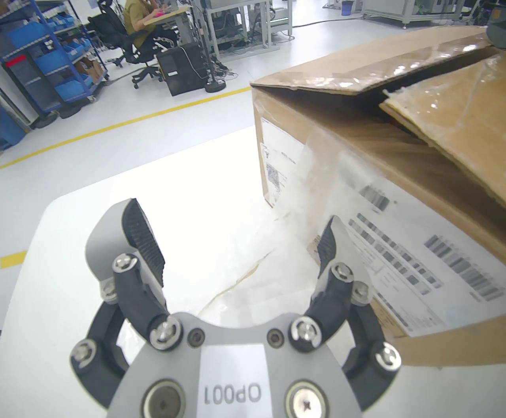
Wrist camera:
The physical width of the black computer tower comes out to 51 centimeters.
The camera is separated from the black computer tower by 212 centimeters.
